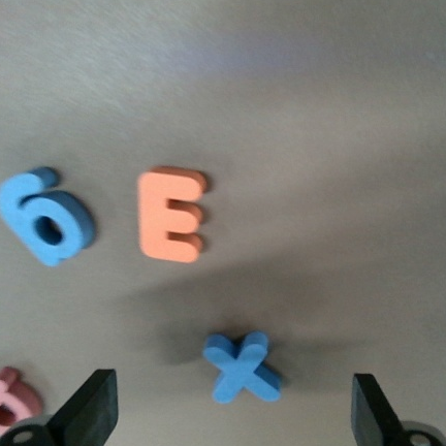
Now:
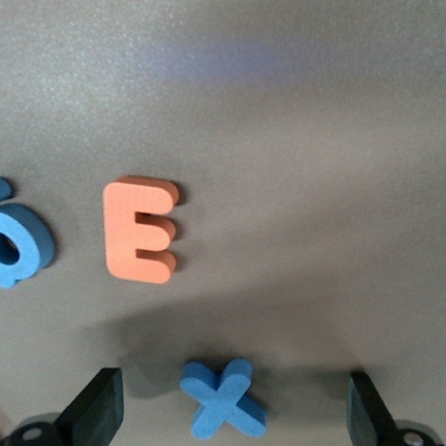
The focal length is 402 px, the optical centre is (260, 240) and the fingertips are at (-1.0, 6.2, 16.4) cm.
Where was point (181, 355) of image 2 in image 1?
[205, 327]
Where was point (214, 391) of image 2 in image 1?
[234, 359]
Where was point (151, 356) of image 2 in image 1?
[178, 328]
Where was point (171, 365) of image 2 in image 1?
[196, 336]
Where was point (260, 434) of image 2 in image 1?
[275, 399]
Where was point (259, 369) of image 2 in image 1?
[275, 340]
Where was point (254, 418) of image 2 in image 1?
[270, 385]
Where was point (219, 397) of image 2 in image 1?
[238, 366]
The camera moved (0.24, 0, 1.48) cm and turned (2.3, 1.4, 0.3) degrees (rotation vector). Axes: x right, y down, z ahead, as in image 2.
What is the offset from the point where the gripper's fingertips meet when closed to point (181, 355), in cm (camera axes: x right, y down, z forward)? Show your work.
Match in image 1: (205, 327)
Lens distortion: small
Corrected for the turn = (205, 327) rotated by (-2.3, -1.4, -0.3) degrees = (195, 345)
Parallax in x = 195 − 181 = 14 px
Pixels from centre = 195 − 260 = -65 px
Depth = (focal length × move right − pixels from centre × move ahead) ÷ parallax = (402 × 0.24 − (-65) × 1.48) ÷ 14 = (96.48 − (-96.2)) ÷ 14 = 192.68 ÷ 14 = 13.8 cm
Right of the camera = (x − centre x) × depth ÷ focal length = (181 − 260) × 13.8 ÷ 402 = -2.7 cm
Down from the camera = (y − centre y) × depth ÷ focal length = (355 − 240) × 13.8 ÷ 402 = 3.9 cm
Offset = (right, down, depth) − fingertips = (-2.7, 3.9, 13.8) − (-1.0, 6.2, 16.4) = (-1.7, -2.3, -2.6) cm
If I closed now, would that point be between the fingertips? no
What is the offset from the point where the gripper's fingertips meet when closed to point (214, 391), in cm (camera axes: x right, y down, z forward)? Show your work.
Match in image 1: (234, 359)
Lens distortion: small
Corrected for the turn = (234, 359) rotated by (-2.3, -1.4, -0.3) degrees = (224, 377)
Parallax in y = 377 − 391 = -14 px
Pixels from centre = 377 − 240 = 137 px
Depth = (focal length × move down − pixels from centre × move ahead) ÷ parallax = (402 × 0 − 137 × 1.48) ÷ (-14) = (0 − 202.76) ÷ (-14) = -202.76 ÷ (-14) = 14.5 cm
Right of the camera = (x − centre x) × depth ÷ focal length = (214 − 260) × 14.5 ÷ 402 = -1.7 cm
Down from the camera = (y − centre y) × depth ÷ focal length = (391 − 240) × 14.5 ÷ 402 = 5.4 cm
Offset = (right, down, depth) − fingertips = (-1.7, 5.4, 14.5) − (-1.0, 6.2, 16.4) = (-0.7, -0.8, -1.9) cm
If I closed now, would that point be between the fingertips? yes
